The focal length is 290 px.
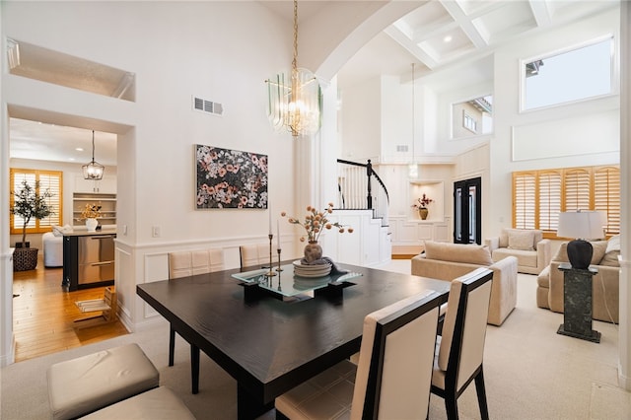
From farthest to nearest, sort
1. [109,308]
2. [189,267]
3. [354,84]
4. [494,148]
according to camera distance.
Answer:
[354,84]
[494,148]
[109,308]
[189,267]

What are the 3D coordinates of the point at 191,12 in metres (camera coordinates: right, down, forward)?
(-1.49, -2.38, 3.54)

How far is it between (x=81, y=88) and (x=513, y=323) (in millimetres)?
5814

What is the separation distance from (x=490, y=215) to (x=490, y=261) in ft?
14.7

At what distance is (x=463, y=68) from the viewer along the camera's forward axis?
26.3 ft

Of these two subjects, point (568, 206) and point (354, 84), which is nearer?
point (568, 206)

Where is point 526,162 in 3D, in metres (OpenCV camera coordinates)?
(4.84, -1.09, 6.72)

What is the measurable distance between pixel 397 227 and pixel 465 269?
5655mm

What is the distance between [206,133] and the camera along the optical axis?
3.63m

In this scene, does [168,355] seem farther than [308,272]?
Yes

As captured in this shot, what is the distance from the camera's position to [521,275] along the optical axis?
224 inches

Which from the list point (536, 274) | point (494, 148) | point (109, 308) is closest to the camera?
point (109, 308)

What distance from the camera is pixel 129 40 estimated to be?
10.1 feet

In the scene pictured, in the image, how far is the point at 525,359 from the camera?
2.57 metres

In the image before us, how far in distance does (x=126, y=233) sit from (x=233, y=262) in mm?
1276

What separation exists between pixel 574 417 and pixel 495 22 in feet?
24.8

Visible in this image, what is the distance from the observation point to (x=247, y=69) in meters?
4.07

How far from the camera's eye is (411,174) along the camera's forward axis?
8.23 metres

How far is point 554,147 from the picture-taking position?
21.1ft

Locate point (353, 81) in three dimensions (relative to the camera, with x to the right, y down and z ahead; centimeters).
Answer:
(120, -406, 926)

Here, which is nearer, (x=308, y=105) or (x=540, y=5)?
(x=308, y=105)

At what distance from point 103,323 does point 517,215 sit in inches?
316

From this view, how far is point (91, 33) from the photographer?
286cm
